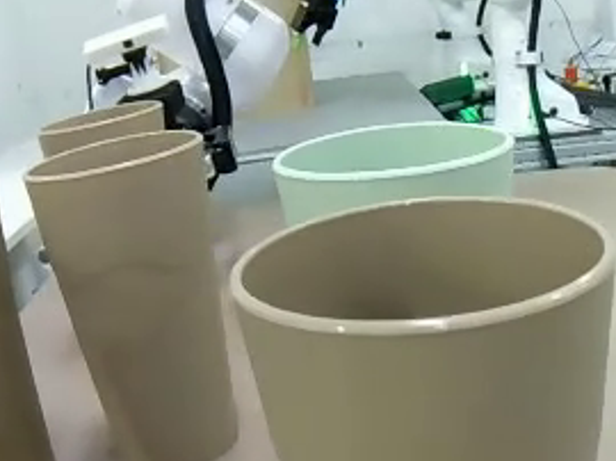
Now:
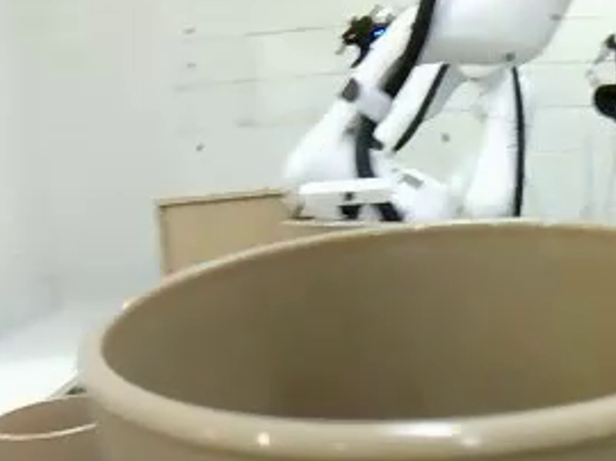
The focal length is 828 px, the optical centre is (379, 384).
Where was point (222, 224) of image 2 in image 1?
hidden
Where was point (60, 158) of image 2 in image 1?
out of view
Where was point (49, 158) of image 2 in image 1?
out of view
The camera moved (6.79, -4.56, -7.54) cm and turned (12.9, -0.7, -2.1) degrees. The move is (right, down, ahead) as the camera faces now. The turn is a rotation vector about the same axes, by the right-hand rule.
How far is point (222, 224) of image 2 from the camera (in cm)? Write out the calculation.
In image 1: hidden, so can't triangulate
Depth ≈ 203.6 cm
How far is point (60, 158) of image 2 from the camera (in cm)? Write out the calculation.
In image 1: out of view, so can't triangulate
Depth ≈ 316.8 cm
